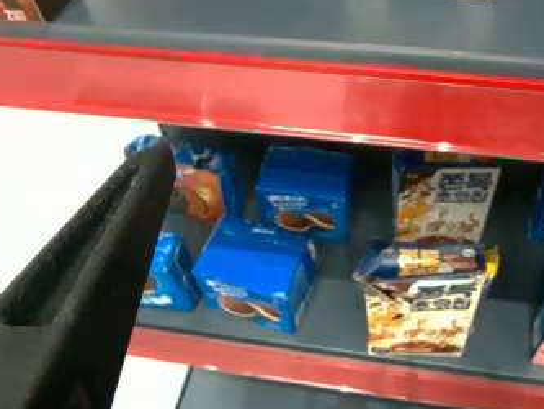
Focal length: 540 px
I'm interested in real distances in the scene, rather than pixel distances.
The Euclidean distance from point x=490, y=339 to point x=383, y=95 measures 398 millimetres.
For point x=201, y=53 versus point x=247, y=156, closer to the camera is point x=201, y=53.
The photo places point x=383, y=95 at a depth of 234 millimetres.
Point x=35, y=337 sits 81 millimetres from the camera.
